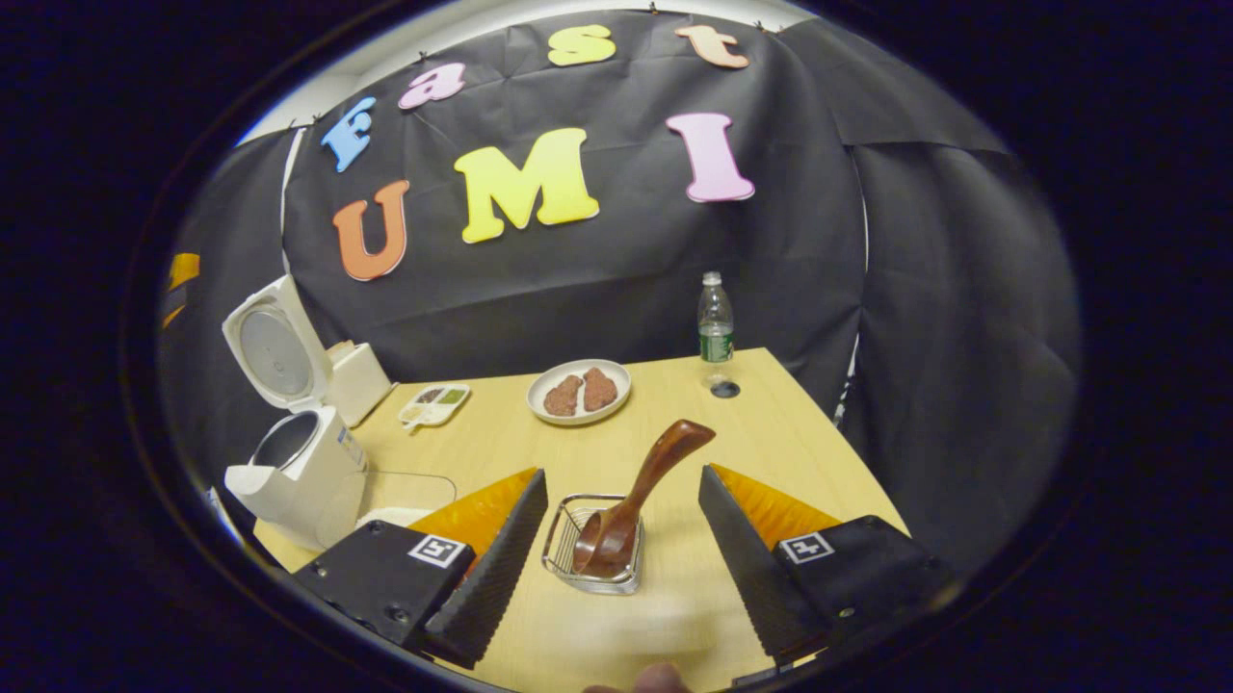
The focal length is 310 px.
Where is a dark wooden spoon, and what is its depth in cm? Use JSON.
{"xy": [605, 540], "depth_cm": 19.4}
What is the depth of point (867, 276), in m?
0.633
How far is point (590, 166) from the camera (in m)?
0.603
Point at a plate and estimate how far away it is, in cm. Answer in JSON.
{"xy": [571, 369], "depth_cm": 64.0}
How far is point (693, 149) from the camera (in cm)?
56.6
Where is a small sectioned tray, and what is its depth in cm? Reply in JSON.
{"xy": [434, 402], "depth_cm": 59.1}
